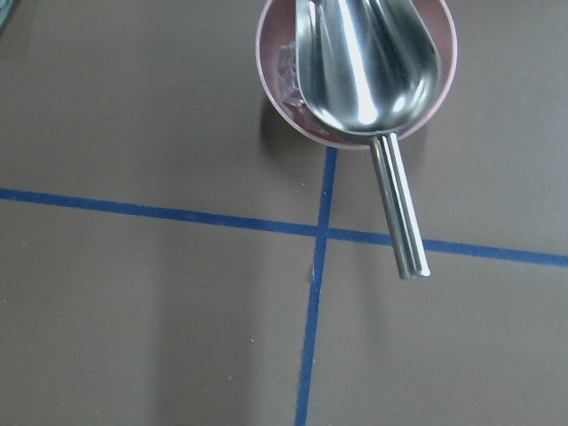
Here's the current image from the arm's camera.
the point at [547, 375] camera depth (m): 0.361
distance from the point at [145, 368] to the point at [429, 248] (m): 0.280
the point at [145, 368] camera depth (m): 0.374
distance camera to the point at [429, 248] (m): 0.369
depth at the point at [542, 44] (m): 0.371
viewer distance to the point at [102, 28] (m): 0.387
Euclidean distance the point at [161, 17] to the point at [547, 375] (m): 0.479
